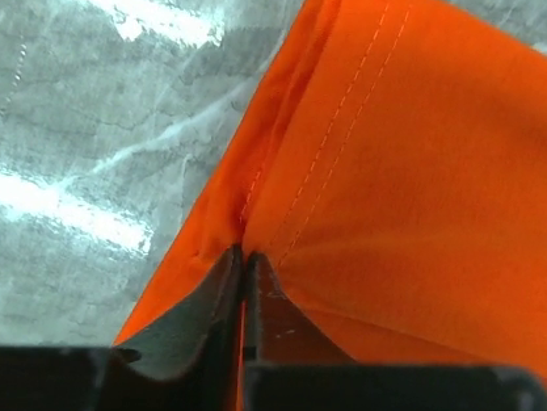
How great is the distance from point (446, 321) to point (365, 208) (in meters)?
0.05

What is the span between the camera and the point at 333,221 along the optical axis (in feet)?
0.49

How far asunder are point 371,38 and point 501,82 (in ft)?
0.12

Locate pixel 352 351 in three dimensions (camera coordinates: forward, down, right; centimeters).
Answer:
(16.4, 4.6, 2.5)

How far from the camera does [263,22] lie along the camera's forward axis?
143mm

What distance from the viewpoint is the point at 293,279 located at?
155 mm

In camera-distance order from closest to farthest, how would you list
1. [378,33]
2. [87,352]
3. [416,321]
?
1. [87,352]
2. [378,33]
3. [416,321]

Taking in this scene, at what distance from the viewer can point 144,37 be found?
0.14m

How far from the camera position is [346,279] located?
0.16 meters

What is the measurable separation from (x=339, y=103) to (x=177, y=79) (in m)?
0.05

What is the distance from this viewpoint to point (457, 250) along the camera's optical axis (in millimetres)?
157

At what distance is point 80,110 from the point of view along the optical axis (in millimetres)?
145

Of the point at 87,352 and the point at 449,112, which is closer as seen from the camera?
the point at 87,352

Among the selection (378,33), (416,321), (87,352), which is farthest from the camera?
(416,321)

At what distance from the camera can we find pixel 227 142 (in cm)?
15.0

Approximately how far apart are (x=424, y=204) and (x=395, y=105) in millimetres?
31

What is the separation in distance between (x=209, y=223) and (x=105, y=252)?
35 mm

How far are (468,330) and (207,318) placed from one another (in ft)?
0.34

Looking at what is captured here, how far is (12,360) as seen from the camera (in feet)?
0.11

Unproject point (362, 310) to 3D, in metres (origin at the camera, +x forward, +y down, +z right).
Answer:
(0.159, 0.032, 0.028)

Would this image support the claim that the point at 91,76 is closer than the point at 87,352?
No

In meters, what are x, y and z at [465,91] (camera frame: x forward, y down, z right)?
(0.142, -0.032, 0.053)
